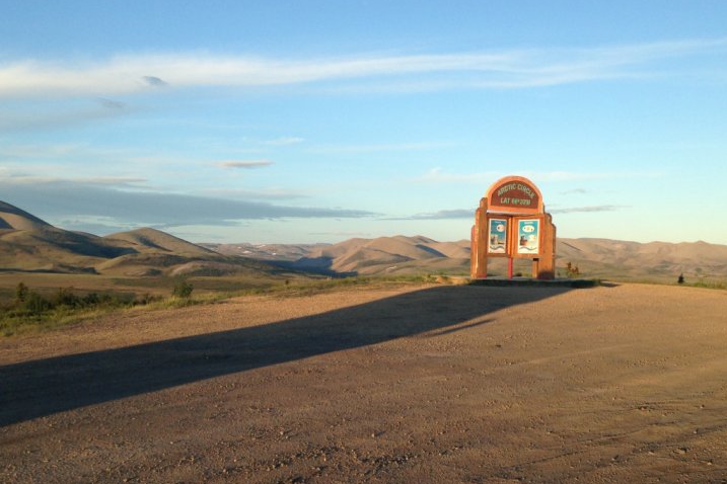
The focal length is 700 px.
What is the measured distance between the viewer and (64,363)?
39.4ft

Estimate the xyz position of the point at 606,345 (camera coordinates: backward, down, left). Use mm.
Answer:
(-12962, 1909, -4451)

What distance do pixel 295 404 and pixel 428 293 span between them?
14.1 m

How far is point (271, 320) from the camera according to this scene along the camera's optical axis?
17.5 meters

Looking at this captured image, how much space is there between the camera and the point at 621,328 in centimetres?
1518

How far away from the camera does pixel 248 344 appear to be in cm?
1375

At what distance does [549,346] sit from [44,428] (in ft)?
28.7

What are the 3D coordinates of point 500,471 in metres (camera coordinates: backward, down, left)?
(-6.00, 1.97, -1.17)

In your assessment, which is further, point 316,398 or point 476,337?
point 476,337

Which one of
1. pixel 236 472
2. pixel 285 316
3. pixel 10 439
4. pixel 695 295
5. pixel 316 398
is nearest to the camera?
pixel 236 472

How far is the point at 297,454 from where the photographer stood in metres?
6.50

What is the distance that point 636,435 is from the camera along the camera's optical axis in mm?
6997

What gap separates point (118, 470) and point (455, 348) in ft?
25.6

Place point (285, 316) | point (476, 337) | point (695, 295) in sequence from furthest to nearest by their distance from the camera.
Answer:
1. point (695, 295)
2. point (285, 316)
3. point (476, 337)

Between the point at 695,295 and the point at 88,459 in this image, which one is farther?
the point at 695,295

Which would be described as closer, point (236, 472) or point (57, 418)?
point (236, 472)

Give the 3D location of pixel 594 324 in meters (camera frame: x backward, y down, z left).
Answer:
(-15.94, 1.87, -5.20)

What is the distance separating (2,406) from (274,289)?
17424 millimetres

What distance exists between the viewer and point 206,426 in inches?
298

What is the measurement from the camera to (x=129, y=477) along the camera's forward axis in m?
5.91

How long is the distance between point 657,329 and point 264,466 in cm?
1133

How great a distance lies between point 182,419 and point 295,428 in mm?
1431

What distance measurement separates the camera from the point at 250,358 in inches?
477
